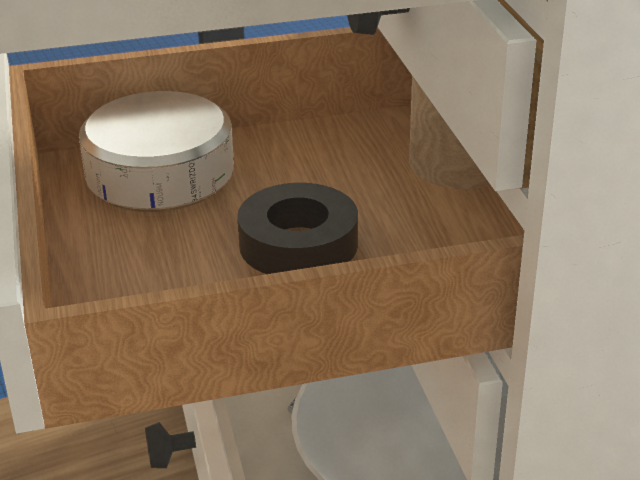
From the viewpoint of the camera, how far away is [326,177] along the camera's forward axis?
66.6cm

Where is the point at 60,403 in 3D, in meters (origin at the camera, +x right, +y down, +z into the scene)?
(-0.111, 0.070, 0.495)

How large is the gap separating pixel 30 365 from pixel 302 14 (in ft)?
0.601

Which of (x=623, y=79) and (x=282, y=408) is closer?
(x=623, y=79)

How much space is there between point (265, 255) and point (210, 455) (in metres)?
0.126

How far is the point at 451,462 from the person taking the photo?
2.342 ft

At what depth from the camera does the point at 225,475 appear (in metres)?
0.621

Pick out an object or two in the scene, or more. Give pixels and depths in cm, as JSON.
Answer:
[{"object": "can", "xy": [157, 151], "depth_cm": 62.3}]

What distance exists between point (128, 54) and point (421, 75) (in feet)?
0.655

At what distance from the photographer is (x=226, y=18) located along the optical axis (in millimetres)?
418

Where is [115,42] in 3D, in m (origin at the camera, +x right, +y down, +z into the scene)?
(-0.520, -0.502, 2.953)

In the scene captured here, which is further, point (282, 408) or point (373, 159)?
point (282, 408)

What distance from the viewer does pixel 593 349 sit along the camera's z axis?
52.0cm

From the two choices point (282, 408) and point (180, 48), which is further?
point (282, 408)

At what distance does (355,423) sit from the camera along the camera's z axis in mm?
740

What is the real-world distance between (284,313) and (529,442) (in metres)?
0.137

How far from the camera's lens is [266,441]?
2.418 feet

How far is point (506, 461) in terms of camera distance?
0.560 m
